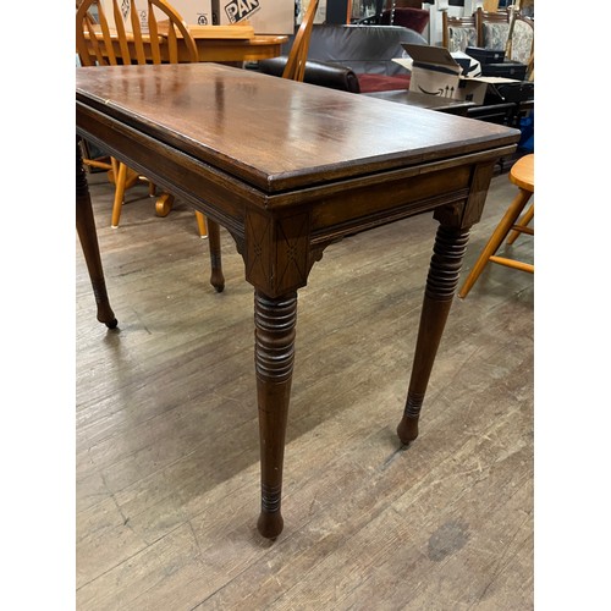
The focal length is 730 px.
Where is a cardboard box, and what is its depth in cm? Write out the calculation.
Position in the image: (442, 75)
Endpoints: (395, 59), (485, 93)
Size in pixels = √((485 − 395)² + (93 − 59)²) = 96 px
Real size ≈ 57.4 cm
Depth = focal length × real size / size in pixels = 730 × 57.4 / 96 = 436.5 cm
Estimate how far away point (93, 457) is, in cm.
218.3
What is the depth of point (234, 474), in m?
2.155
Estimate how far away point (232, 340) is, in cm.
272.9
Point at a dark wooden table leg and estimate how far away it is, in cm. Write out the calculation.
Position in the image: (274, 398)
Endpoints: (269, 538), (276, 298)
Size in pixels = √((276 − 269)² + (538 − 298)²) = 240 px
Real size ≈ 55.2 cm
Depth = focal length × real size / size in pixels = 730 × 55.2 / 240 = 167.9 cm
